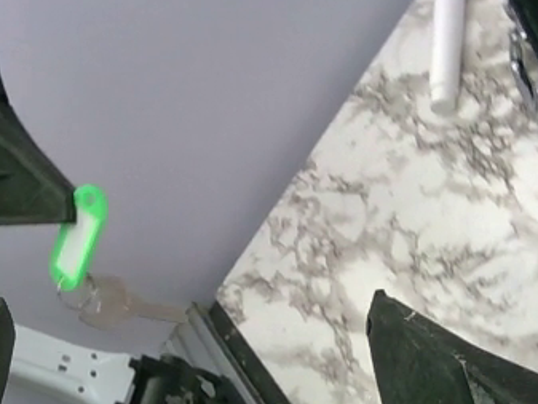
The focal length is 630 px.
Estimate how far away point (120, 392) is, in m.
0.601
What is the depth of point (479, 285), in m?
0.518
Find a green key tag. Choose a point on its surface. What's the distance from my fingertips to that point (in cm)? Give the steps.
Where the fingertips would meet: pixel (189, 311), depth: about 14.9 cm
Green key tag: pixel (77, 240), depth: about 27.3 cm
Forward = object depth - fingertip depth = 27.3 - 14.9 = 12.4 cm
Right of the fingertips: about -5.4 cm
Down from the fingertips: about -1.5 cm
Straight-line distance = sqrt(forward^2 + right^2 + down^2) = sqrt(12.4^2 + (-5.4)^2 + (-1.5)^2) = 13.6 cm
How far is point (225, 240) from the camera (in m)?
0.924
